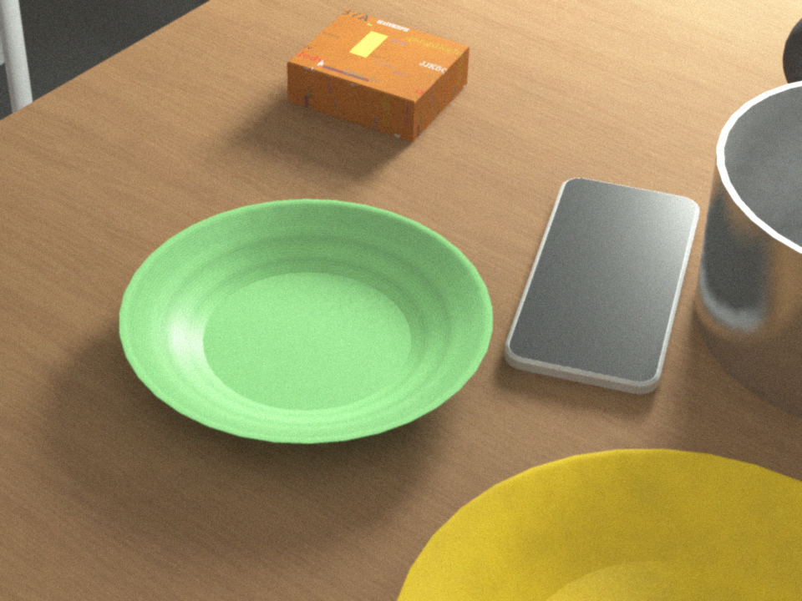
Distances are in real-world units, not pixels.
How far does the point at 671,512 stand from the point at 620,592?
0.047 m

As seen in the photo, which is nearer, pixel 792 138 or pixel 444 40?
pixel 792 138

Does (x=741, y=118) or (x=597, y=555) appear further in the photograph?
(x=741, y=118)

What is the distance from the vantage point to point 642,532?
720 mm

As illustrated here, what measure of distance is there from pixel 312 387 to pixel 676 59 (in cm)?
38.0

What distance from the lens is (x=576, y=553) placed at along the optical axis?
28.00 inches

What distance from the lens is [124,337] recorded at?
2.585ft

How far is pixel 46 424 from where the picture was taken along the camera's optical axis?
30.43 inches

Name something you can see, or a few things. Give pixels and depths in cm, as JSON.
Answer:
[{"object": "box", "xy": [378, 74], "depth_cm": 96.0}]

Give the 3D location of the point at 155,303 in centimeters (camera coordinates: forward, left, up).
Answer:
(81.7, 12.2, -0.1)

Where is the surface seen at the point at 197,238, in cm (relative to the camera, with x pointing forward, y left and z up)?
(85.2, 10.6, 3.2)

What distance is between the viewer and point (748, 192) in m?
0.867

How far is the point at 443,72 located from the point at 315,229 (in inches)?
6.04

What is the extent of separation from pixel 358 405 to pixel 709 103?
13.59 inches

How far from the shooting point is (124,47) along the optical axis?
8.507 feet

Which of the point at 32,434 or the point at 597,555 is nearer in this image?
the point at 597,555

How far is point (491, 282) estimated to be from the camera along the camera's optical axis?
862 mm

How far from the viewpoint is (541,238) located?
892 millimetres
